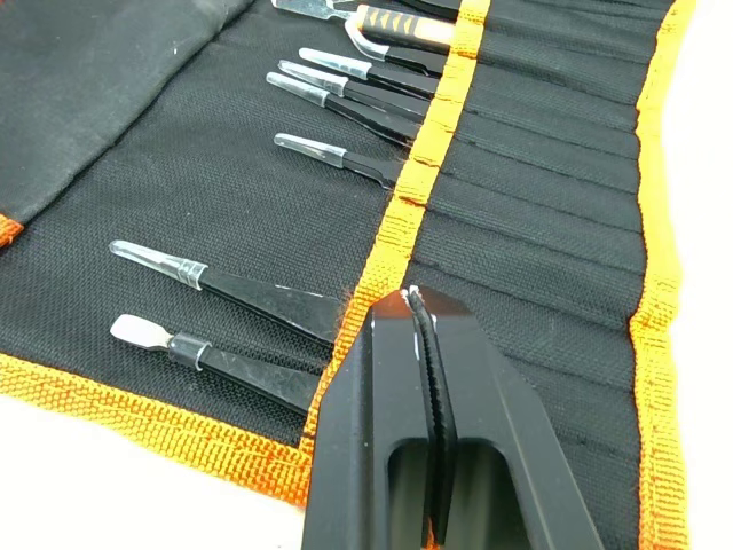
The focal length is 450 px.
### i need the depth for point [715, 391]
10.2 centimetres

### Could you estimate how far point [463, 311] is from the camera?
8.8 centimetres

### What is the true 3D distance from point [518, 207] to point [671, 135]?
6.5 centimetres

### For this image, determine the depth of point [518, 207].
12.4 centimetres

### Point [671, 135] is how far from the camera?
14.4 centimetres

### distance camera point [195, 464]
8.7 centimetres

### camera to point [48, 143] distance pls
12.2 centimetres

